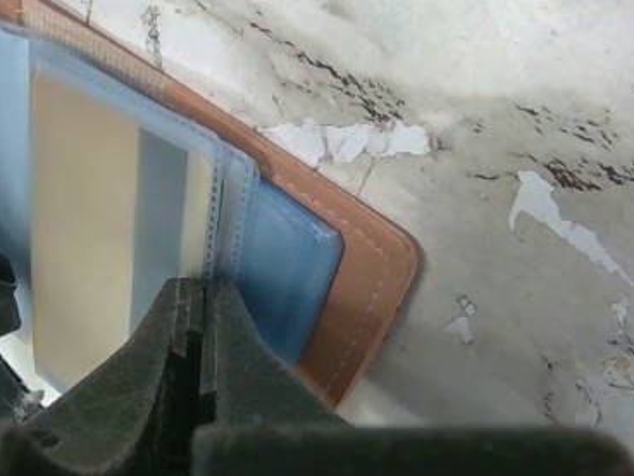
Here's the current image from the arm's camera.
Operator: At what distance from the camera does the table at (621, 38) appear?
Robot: 95 millimetres, roughly.
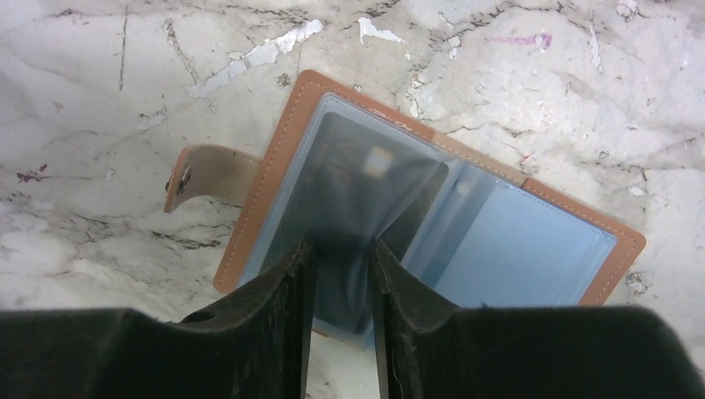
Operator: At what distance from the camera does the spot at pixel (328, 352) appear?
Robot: 171 millimetres, roughly.
